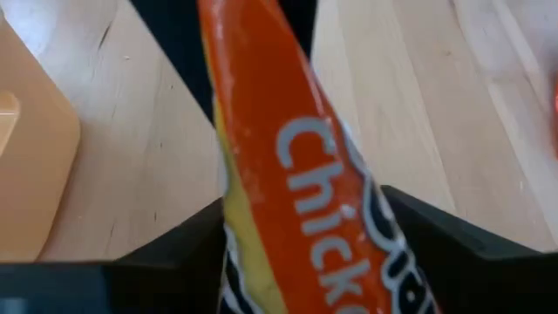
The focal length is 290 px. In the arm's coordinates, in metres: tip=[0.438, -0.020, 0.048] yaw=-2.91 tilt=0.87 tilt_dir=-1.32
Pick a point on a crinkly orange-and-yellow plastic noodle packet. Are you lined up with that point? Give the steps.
Crinkly orange-and-yellow plastic noodle packet: at (296, 174)
Going straight down, the gripper lands at: (299, 238)
Error right in the picture ≈ -0.005 m
Error up in the picture ≈ -0.012 m (as if seen from straight overhead; perspective puts the point's pixel above the landing spot)
Picture right, in the arm's axes = (cos(yaw), sin(yaw)) = (cos(-2.91), sin(-2.91)) = (-0.973, -0.230)
Picture up, in the arm's axes = (-sin(yaw), cos(yaw)) = (0.230, -0.973)
Move = error right × picture right + error up × picture up = -0.005 × (-0.973, -0.230) + (-0.012) × (0.230, -0.973) = (0.002, 0.013) m
New position = tip + move = (0.438, -0.020) + (0.002, 0.013) = (0.440, -0.007) m
Length of the move = √(0.002² + 0.013²) = 0.013 m
Lined up (within 0.02 m)? 0.013 < 0.02, so yes
